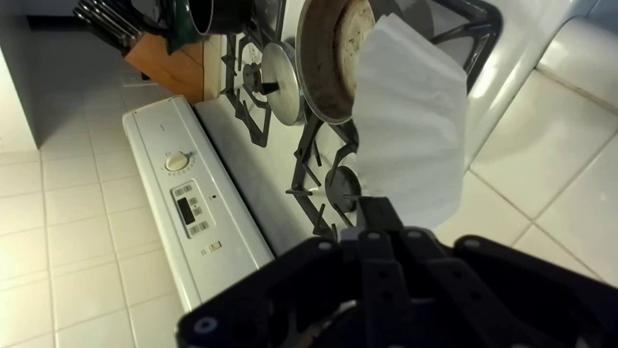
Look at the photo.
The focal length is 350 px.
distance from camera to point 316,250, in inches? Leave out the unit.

4.6

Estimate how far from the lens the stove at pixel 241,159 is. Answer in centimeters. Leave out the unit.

86.1

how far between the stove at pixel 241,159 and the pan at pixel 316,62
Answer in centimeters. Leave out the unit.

43.6

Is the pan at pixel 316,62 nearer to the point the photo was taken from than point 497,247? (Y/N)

N

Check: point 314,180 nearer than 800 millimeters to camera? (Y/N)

Y

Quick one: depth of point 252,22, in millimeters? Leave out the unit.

735

